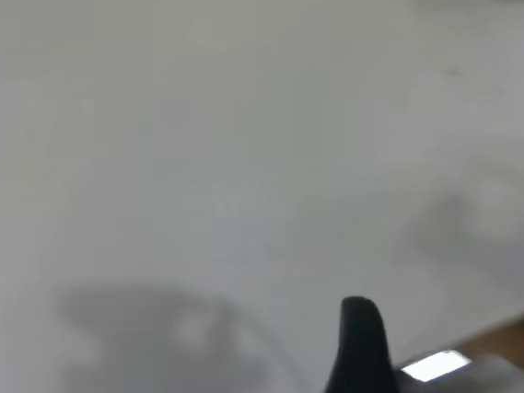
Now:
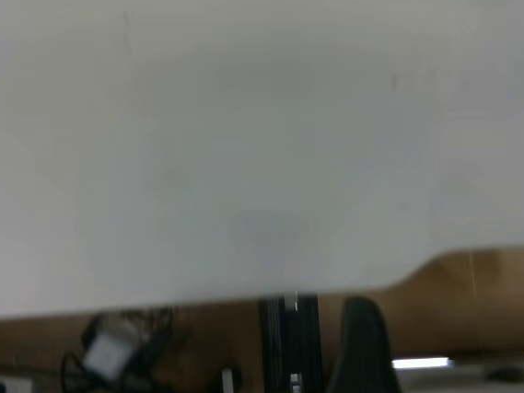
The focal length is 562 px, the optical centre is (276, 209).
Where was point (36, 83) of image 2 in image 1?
out of view
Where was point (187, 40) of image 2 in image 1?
[35, 264]
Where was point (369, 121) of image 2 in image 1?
[221, 296]
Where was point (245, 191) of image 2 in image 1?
[124, 391]
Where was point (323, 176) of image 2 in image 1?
[191, 355]
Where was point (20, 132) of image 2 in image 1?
out of view
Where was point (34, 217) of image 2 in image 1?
out of view
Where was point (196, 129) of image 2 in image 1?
[63, 346]
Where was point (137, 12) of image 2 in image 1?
out of view
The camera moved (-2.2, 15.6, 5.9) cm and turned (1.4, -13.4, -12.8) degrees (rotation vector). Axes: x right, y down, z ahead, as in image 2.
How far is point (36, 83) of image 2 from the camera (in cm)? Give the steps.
In image 1: out of view, so can't triangulate
Depth by eye ≈ 43.7 cm
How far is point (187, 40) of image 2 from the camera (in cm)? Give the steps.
In image 1: (35, 264)
Lens distortion: small
With the camera's turn undone = (35, 264) rotated by (-1.4, 13.4, 12.8) degrees = (171, 236)
Disparity in y = 236 - 40 = 196 px
Pixels from centre = 236 - 209 = 27 px
Depth = (focal length · move down - pixels from centre · move ahead) / disparity = (562 · 15.6 - 27 · 5.9) / 196 = (8767.2 - 159.3) / 196 = 8607.9 / 196 = 43.9 cm
